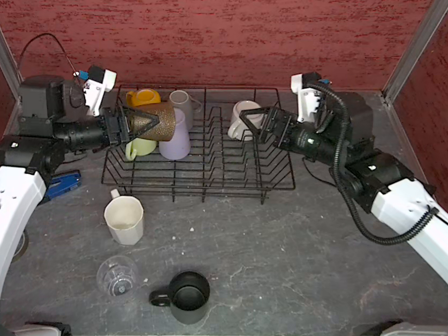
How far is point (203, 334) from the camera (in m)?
0.798
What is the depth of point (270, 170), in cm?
101.3
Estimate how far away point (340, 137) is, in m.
0.574
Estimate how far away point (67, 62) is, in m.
1.188
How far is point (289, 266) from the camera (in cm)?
88.8
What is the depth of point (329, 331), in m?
0.804
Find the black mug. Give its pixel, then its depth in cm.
(187, 295), 83.4 cm
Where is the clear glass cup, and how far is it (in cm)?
(117, 276), 86.2 cm
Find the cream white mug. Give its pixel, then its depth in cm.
(123, 215), 90.2 cm
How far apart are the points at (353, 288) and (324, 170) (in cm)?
31.0
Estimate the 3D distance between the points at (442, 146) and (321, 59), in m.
0.402
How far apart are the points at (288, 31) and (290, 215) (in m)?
0.508
